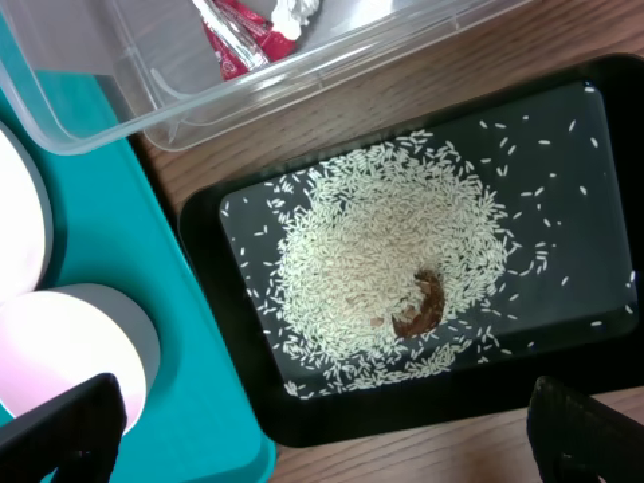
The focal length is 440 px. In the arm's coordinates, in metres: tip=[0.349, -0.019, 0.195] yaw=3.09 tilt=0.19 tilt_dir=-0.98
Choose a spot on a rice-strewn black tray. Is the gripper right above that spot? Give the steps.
Rice-strewn black tray: pixel (600, 330)
Going straight down, the gripper lands at: (359, 210)
Gap right in the image ≈ 0.161 m
Gap up in the image ≈ -0.077 m
Image right, in the arm's axes = (cos(yaw), sin(yaw)) = (cos(3.09), sin(3.09)) = (-0.999, 0.052)
Image up, in the arm's axes = (-sin(yaw), cos(yaw)) = (-0.052, -0.999)
Move = gap right * image right + gap up * image up = 0.161 * (-0.999, 0.052) + (-0.077) * (-0.052, -0.999) = (-0.157, 0.085) m
Target = tip + move = (0.349, -0.019) + (-0.157, 0.085) = (0.192, 0.066) m
Distance to move = sqrt((-0.157)^2 + 0.085^2) = 0.179 m
Lined up (within 0.02 m)? 0.179 >= 0.02, so no
